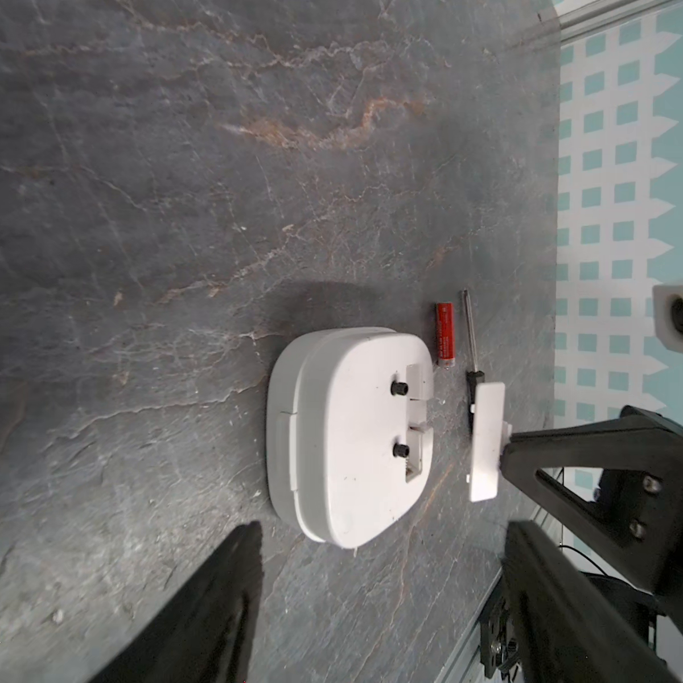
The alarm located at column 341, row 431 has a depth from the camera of 15.7 centimeters.
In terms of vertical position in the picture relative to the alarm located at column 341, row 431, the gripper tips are further down.
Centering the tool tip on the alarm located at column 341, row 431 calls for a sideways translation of 1.5 centimeters left.
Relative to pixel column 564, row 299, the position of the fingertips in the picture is lower.
